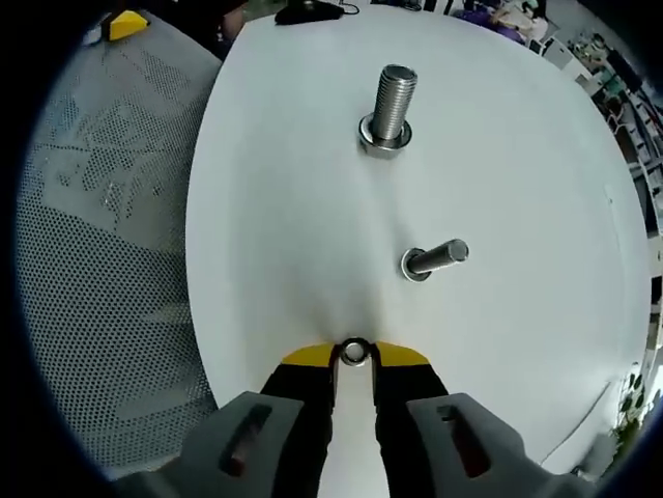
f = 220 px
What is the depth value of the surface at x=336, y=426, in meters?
0.116
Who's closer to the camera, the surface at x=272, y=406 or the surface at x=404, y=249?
surface at x=272, y=406
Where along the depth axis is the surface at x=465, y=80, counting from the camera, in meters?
0.171
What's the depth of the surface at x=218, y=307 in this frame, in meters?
0.131
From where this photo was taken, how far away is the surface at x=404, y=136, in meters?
0.133
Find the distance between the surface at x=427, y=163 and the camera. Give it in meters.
0.148
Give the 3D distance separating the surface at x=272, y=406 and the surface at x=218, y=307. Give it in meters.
0.102
